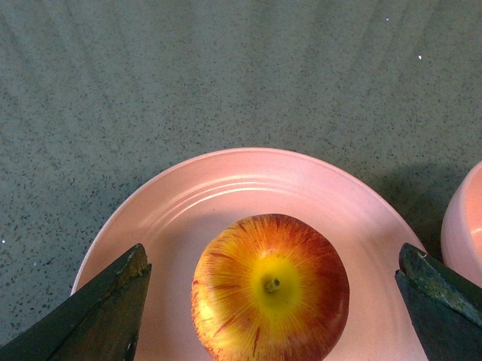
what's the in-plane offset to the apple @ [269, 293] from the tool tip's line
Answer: right: 0.2 cm; down: 2.5 cm
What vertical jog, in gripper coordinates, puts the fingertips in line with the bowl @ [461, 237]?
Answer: down: 3.0 cm
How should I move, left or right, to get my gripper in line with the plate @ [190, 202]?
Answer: left
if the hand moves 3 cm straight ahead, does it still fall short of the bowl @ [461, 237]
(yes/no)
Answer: yes
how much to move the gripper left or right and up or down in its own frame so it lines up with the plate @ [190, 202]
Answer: left: 4.2 cm; down: 4.0 cm
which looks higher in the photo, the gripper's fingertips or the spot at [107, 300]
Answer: the gripper's fingertips
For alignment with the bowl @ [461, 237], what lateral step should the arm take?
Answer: right: 10.4 cm
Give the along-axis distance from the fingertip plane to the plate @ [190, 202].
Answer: 8.9 cm
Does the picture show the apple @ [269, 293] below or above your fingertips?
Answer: below
